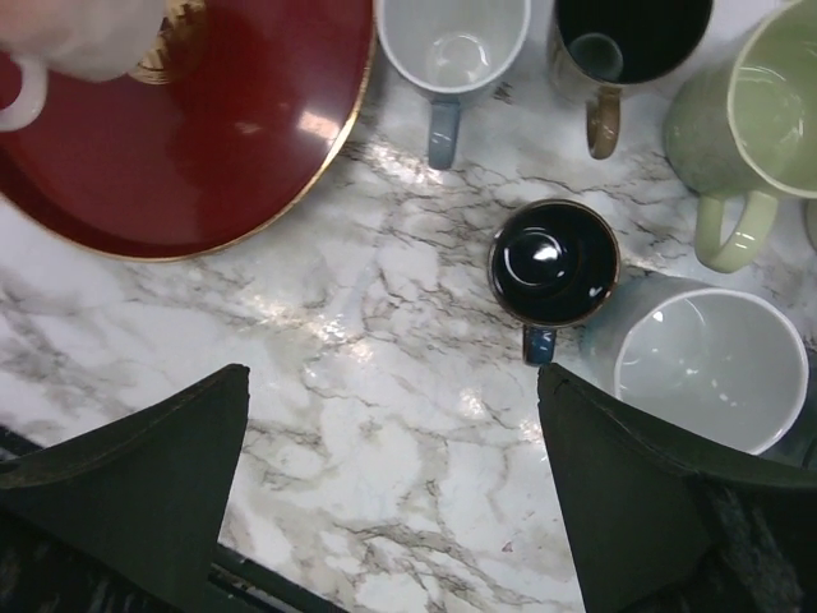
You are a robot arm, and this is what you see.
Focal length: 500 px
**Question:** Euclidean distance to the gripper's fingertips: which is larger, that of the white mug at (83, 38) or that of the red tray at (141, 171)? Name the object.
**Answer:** red tray

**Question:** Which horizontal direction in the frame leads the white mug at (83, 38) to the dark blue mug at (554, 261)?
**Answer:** right

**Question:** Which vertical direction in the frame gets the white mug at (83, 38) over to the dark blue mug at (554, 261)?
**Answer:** down

